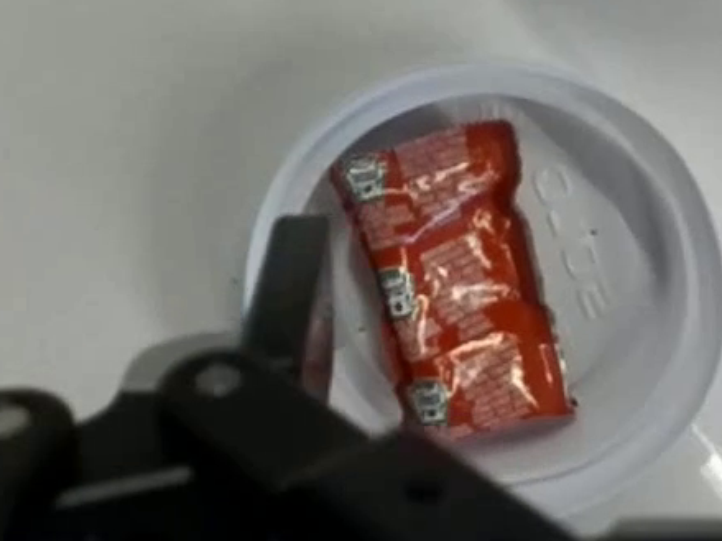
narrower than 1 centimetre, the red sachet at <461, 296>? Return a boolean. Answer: False
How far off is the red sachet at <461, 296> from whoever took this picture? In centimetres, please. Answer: 23.2 centimetres
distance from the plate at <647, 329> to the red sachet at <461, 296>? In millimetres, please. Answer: 39 millimetres
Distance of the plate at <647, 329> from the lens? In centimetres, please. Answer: 24.0 centimetres
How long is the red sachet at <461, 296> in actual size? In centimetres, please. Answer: 6.0 centimetres
